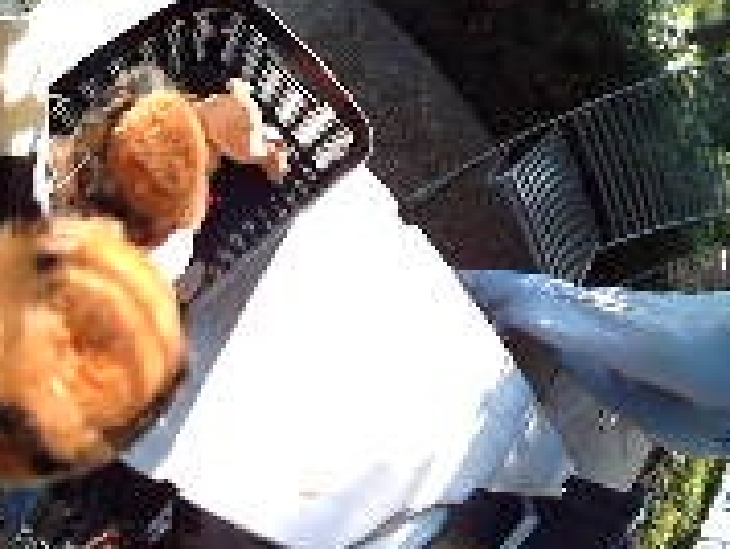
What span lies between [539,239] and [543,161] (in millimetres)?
255

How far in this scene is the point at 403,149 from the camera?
1106 mm

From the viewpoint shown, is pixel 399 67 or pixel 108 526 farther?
pixel 399 67

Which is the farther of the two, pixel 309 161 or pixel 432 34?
pixel 432 34

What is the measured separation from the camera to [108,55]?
215 millimetres

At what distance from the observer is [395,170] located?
109.0 centimetres

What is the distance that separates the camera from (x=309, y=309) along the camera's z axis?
450 mm

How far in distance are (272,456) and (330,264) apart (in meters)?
0.32

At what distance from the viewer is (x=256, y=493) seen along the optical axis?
41.5 centimetres

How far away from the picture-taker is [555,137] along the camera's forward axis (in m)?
0.88

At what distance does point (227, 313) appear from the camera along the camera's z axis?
15.60 inches

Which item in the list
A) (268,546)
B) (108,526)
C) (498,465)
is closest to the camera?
(108,526)

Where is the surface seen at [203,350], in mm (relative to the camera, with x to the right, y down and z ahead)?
(-222, 104, 381)

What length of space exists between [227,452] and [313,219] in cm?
38.2

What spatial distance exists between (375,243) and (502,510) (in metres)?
0.79

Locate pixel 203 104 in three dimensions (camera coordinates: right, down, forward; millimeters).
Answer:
(-188, -210, 314)

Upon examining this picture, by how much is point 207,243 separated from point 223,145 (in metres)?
0.13

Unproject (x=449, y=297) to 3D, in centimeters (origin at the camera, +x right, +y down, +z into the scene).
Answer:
(15.7, 4.1, 57.1)

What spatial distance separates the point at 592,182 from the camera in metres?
1.22

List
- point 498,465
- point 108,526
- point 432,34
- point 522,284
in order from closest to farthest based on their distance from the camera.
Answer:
point 108,526 → point 498,465 → point 522,284 → point 432,34

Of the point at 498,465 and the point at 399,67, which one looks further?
the point at 399,67

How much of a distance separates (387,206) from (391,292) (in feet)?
0.47

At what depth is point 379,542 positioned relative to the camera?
1.721ft
